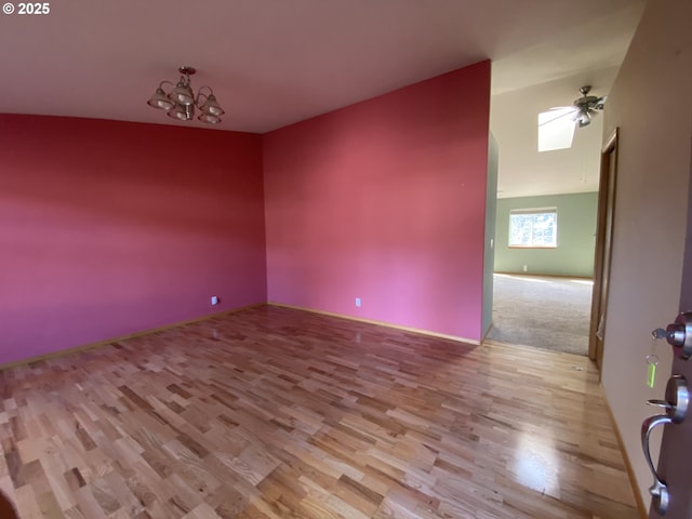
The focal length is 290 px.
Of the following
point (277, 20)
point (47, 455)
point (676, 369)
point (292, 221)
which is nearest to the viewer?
point (676, 369)

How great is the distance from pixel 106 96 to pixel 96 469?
10.5ft

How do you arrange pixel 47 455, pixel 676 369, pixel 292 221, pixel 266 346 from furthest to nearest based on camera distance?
pixel 292 221, pixel 266 346, pixel 47 455, pixel 676 369

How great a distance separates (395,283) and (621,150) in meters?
2.39

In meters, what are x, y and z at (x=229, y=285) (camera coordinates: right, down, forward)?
(-1.85, 0.42, 4.64)

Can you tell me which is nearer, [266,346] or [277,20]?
[277,20]

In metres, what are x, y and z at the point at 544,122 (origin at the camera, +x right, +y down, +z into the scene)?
(3.10, -2.14, 4.55)

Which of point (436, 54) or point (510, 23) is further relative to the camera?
point (436, 54)

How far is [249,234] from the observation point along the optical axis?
4.86 meters

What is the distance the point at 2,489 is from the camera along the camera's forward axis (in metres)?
1.48

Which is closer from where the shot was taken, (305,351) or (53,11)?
(53,11)

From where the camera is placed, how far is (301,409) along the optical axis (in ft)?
6.93

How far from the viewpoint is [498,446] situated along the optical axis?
1.72 meters

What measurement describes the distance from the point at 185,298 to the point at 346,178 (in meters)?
2.83

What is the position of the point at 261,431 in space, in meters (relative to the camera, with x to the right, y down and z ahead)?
(-0.55, 1.11, 1.88)

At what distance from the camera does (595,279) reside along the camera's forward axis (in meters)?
2.87

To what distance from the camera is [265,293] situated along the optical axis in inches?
204

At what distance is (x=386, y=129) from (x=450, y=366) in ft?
9.17

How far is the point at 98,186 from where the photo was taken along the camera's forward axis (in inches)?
133

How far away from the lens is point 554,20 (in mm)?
2264

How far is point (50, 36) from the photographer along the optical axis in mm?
1972

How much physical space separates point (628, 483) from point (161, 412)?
2810 millimetres

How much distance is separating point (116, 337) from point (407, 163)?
13.5 ft
